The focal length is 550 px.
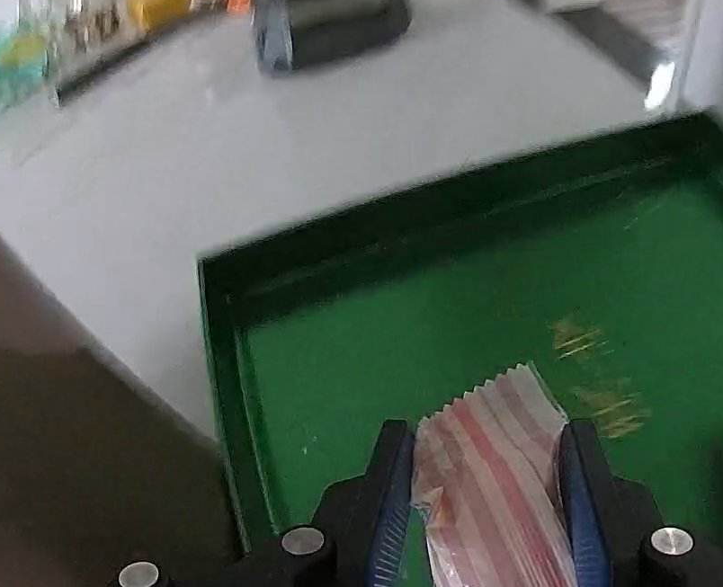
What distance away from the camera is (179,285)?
0.297 meters

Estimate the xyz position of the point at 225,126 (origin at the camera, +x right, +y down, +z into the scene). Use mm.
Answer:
(-105, -122, 390)

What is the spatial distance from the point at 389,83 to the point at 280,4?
10.2 centimetres

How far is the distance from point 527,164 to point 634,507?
21.3 centimetres

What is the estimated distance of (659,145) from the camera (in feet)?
0.886

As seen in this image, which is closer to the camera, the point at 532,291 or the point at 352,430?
the point at 352,430

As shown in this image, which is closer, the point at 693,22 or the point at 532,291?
the point at 532,291

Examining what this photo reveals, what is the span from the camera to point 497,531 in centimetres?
9.3

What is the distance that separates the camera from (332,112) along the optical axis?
376mm

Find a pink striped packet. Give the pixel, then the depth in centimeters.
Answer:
[507, 525], 9.3 centimeters

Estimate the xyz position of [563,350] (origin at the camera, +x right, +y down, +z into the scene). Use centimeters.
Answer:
(8.7, 2.5, 22.8)

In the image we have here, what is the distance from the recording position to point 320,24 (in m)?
0.365

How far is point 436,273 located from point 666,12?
8.501 ft

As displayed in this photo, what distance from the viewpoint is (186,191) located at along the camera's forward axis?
348mm

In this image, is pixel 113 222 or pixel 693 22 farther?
pixel 693 22

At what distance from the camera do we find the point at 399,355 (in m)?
0.242

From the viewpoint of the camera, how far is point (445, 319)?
0.249 metres

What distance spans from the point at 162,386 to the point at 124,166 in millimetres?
205
